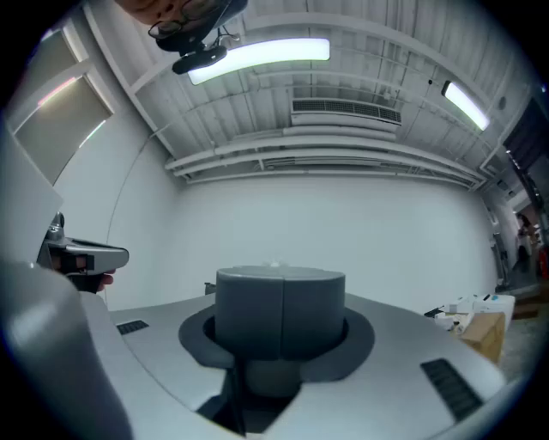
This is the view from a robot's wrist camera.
Operator: Relative to the camera, is the spot at 262,132 farther off than the spot at 327,106?
Robot: Yes
Operator: What's the range from the camera to the spot at 366,154? Spell it out.
Robot: One hundred twenty-two centimetres
Operator: I need the actual distance from the spot at 366,154 to the spot at 240,118, not the on-screen one. Spell it out.
Robot: One hundred fifty-five centimetres
